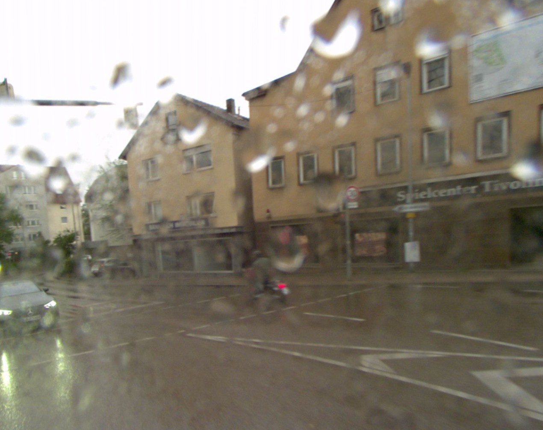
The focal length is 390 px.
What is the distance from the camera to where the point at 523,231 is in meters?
18.2

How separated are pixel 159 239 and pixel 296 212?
32.0 ft

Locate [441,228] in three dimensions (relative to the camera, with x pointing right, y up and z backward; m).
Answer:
(6.51, -0.65, -17.65)

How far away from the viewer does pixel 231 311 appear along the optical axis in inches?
454

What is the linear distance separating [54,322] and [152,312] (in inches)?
124

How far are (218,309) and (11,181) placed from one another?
62.6 meters

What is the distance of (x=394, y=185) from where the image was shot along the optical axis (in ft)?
60.0

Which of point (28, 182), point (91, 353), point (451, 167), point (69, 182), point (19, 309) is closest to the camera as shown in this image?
point (91, 353)

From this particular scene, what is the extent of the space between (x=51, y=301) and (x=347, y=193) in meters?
11.2

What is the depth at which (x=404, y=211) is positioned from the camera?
58.2 ft

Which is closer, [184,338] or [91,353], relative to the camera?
[91,353]

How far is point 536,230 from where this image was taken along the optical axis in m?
18.4

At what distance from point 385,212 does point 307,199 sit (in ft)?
11.9

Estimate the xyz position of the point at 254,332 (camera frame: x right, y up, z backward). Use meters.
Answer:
(-0.42, -2.50, -8.20)

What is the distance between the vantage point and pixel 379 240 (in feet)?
61.8

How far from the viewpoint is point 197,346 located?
23.7 ft

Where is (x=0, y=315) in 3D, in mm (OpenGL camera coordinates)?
(-7589, -2700, -9320)

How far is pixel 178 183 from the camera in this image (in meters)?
23.8

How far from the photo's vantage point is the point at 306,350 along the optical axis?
6.64 meters

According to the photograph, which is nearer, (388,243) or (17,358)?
(17,358)

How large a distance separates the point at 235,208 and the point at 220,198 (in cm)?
117

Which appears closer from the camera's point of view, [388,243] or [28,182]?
[388,243]

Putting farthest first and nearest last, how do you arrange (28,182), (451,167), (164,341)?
(28,182) → (451,167) → (164,341)
